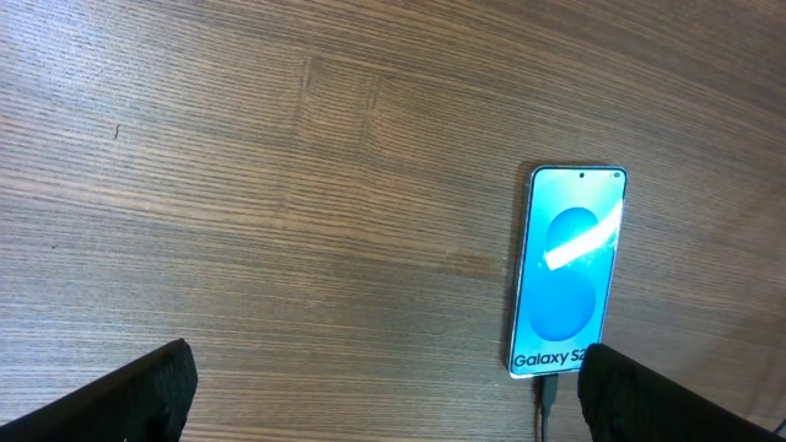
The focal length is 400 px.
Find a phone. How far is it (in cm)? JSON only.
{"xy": [577, 192], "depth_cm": 25.1}
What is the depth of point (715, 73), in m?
0.264
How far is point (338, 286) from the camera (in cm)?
23.8
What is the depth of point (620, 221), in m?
0.274
